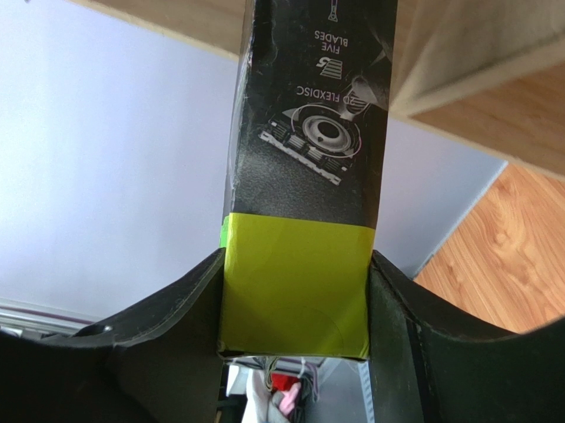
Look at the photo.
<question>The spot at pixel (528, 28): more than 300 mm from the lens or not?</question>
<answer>No</answer>
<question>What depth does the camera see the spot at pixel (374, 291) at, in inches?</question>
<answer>About 4.5 in from the camera.</answer>
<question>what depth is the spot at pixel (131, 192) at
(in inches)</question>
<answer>21.0 in.</answer>
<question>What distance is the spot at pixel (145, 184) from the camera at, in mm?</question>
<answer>The camera is 524 mm from the spot at pixel (145, 184).</answer>
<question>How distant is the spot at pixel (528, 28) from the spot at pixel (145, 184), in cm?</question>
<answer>47.3 cm</answer>
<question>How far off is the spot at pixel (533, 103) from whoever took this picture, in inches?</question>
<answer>Its depth is about 11.3 in.</answer>
